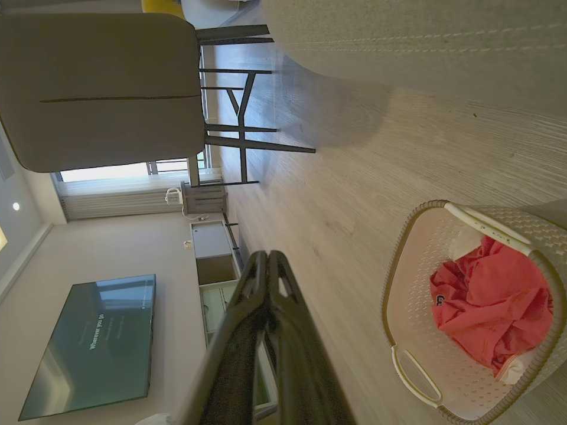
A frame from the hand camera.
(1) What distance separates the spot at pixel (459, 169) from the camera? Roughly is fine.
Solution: 539 mm.
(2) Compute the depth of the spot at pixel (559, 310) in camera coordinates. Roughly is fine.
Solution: 275 mm or so.
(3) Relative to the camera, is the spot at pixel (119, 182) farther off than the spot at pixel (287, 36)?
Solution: yes
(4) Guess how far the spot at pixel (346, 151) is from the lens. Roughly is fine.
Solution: 902 mm.
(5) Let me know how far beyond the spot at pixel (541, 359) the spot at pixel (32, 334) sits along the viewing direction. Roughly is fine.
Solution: by 1849 mm
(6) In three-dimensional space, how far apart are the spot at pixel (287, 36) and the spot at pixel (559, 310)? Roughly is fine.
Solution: Approximately 418 mm.
